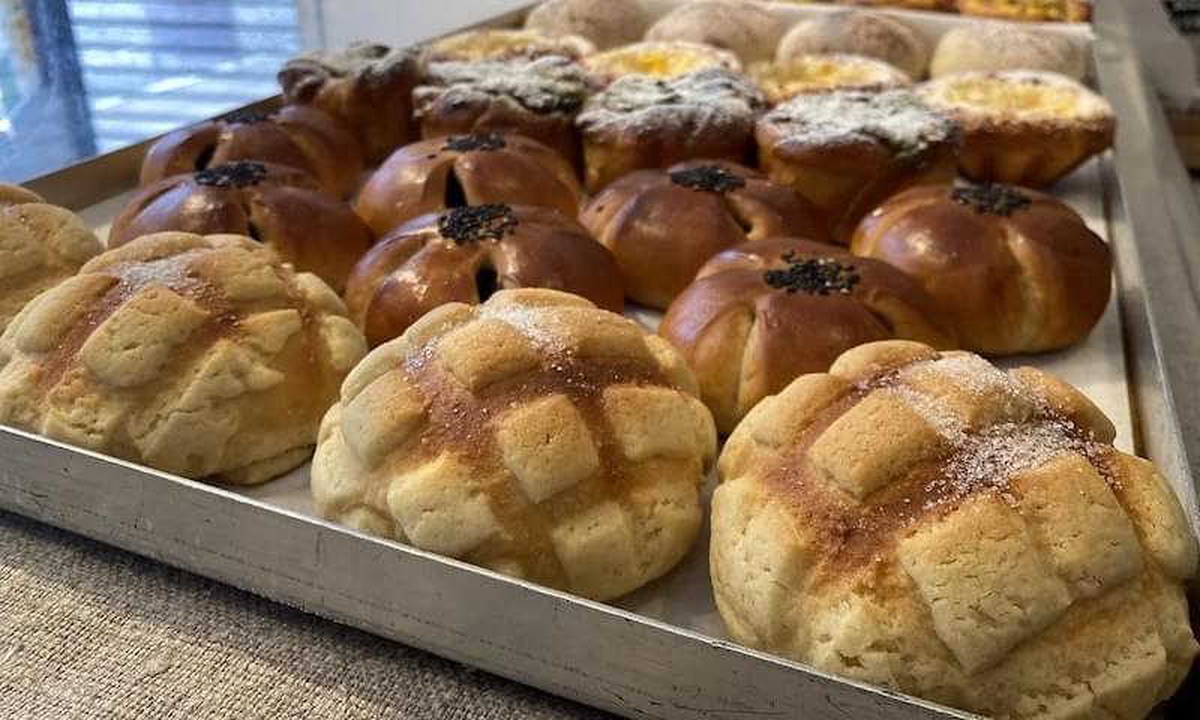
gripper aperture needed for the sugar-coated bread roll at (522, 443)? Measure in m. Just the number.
0.102
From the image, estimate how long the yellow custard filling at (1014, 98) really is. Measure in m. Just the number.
0.059
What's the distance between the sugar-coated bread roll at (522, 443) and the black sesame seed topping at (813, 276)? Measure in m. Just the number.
0.138
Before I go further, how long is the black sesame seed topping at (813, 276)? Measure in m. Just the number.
0.031
